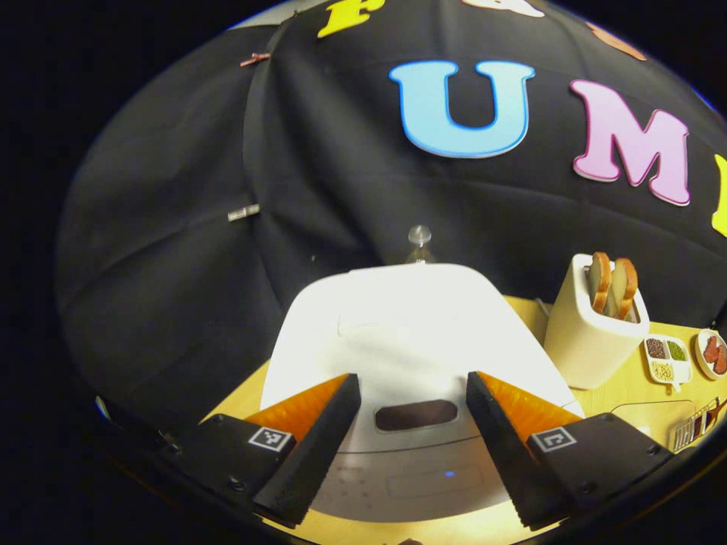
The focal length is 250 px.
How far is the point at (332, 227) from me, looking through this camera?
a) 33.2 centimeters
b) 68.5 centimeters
b

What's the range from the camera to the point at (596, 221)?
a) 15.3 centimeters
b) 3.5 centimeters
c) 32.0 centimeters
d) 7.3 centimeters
c

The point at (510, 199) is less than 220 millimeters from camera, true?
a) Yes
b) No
b

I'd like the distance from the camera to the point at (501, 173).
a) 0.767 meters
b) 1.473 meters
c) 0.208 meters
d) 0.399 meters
d

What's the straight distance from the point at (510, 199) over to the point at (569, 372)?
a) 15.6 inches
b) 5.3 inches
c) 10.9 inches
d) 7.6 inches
a

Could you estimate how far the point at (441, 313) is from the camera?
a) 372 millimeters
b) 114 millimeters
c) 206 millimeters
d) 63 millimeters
c

